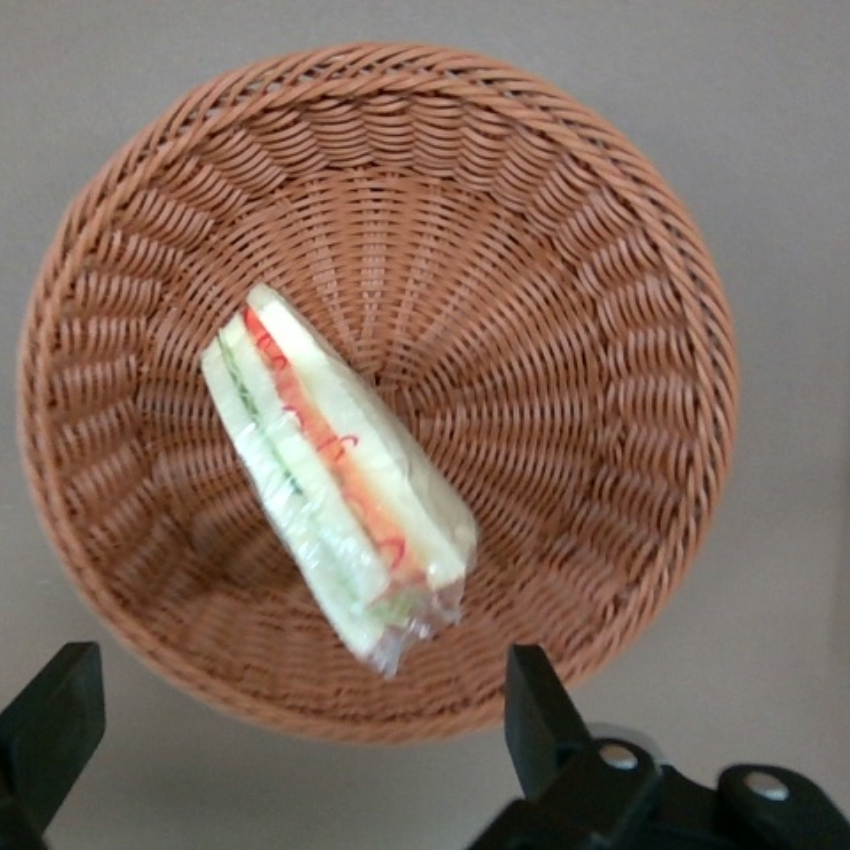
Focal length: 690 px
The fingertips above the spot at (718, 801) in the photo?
Yes.

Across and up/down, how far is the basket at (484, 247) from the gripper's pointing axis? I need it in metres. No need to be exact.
Right: 0.07 metres and up: 0.11 metres.

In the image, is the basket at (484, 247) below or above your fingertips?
Above.

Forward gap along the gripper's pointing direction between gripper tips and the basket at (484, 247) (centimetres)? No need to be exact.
About 16 centimetres.

